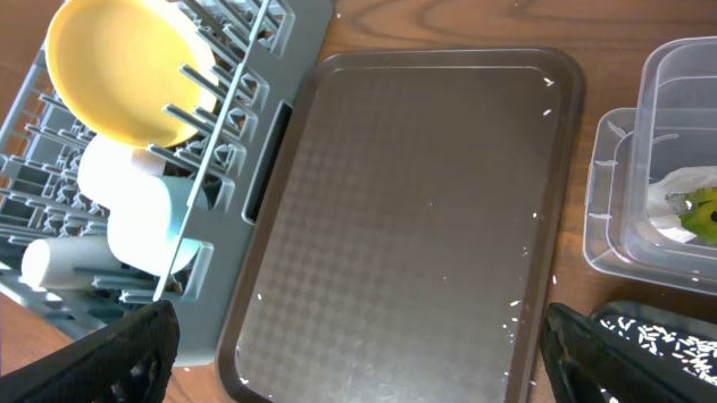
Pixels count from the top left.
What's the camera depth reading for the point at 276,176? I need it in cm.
Estimated at 43.5 centimetres.
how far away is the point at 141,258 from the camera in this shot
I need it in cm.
Approximately 37.8 centimetres.
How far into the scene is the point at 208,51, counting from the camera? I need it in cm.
Close to 48.0 centimetres.
